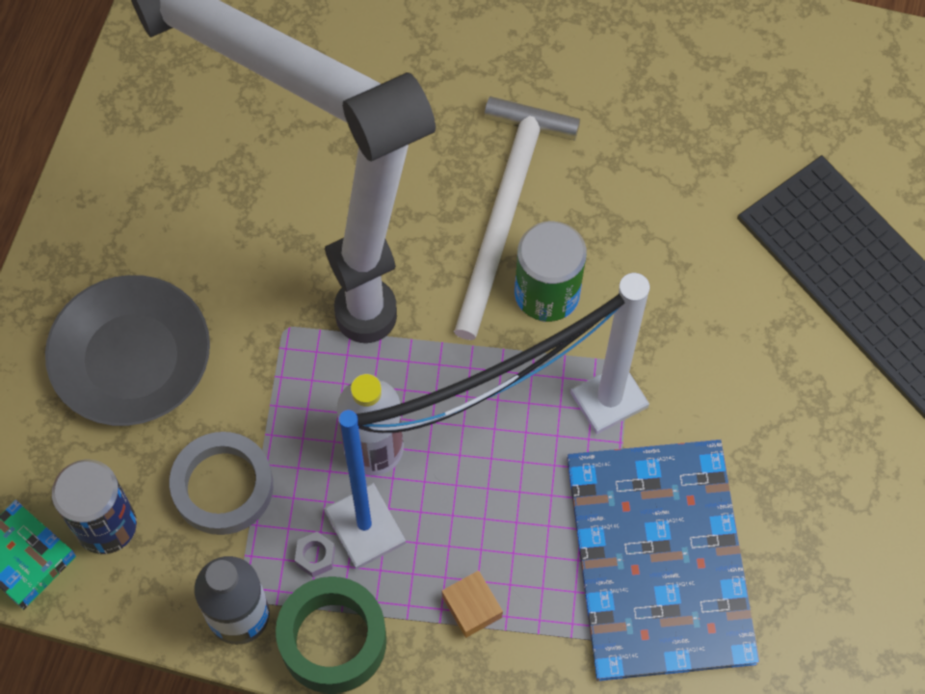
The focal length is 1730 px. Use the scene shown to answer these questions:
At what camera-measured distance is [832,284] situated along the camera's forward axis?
1.944m

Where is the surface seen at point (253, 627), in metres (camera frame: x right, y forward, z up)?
(-0.212, 1.759, -0.286)

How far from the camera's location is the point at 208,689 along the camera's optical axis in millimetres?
2650

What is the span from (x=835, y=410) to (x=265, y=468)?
24.65 inches

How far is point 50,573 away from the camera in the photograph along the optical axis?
70.97 inches

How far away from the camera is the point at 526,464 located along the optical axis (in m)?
1.872

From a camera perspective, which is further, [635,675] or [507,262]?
[507,262]

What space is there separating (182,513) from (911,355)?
81.2cm

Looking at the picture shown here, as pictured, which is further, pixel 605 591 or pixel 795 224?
pixel 795 224

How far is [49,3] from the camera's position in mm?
3146

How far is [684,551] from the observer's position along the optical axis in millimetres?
1818

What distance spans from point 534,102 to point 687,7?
233 mm

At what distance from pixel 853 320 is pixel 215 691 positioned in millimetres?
1221

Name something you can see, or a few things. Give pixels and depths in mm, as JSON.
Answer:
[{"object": "hammer", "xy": [507, 198], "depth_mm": 1976}, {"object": "block", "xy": [472, 603], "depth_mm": 1783}]

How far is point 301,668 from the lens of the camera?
1734mm

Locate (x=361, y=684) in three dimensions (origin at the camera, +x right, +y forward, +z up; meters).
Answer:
(-0.103, 1.774, -0.346)

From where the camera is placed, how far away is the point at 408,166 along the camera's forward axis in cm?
202.1
